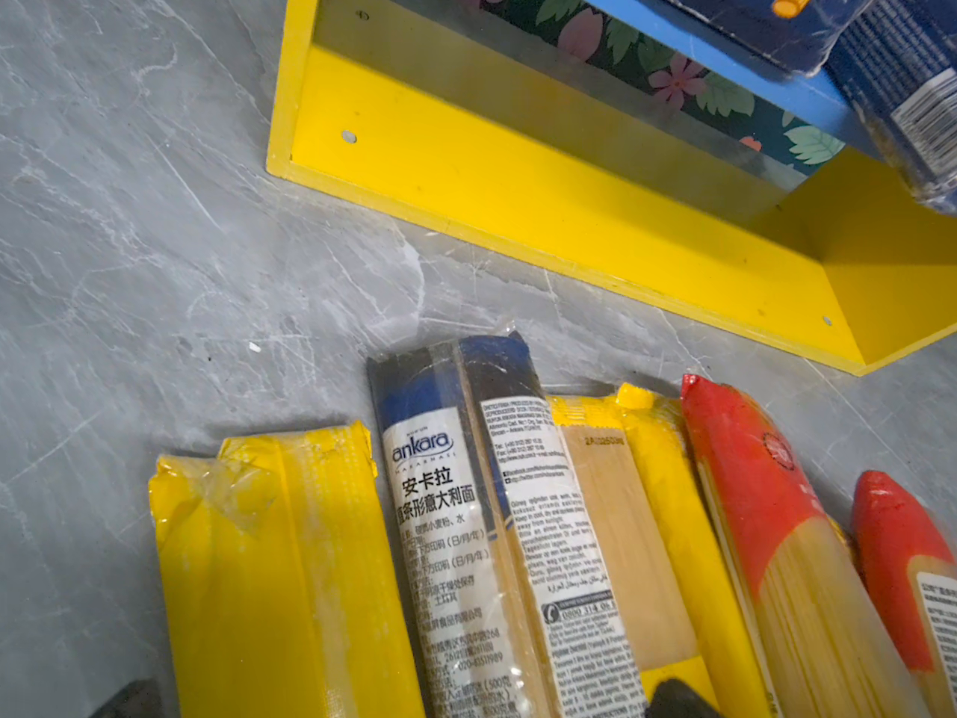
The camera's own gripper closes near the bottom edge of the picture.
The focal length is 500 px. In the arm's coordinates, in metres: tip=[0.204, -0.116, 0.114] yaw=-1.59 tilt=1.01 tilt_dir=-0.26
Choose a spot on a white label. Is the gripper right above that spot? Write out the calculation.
White label: at (595, 672)
Where the gripper would land: (316, 716)
Offset right in the image ≈ 0.102 m
Offset up in the image ≈ 0.013 m
Image right, in the arm's axes = (cos(yaw), sin(yaw)) = (cos(-1.59), sin(-1.59)) = (-0.019, -1.000)
Image up, in the arm's axes = (-sin(yaw), cos(yaw)) = (1.000, -0.019)
Move = offset right * image right + offset up * image up = 0.102 * (-0.019, -1.000) + 0.013 * (1.000, -0.019) = (0.011, -0.102) m
Target = tip + move = (0.204, -0.116) + (0.011, -0.102) = (0.215, -0.218) m
Distance to move = sqrt(0.011^2 + (-0.102)^2) = 0.103 m
Lined up (within 0.02 m)? 0.103 >= 0.02, so no
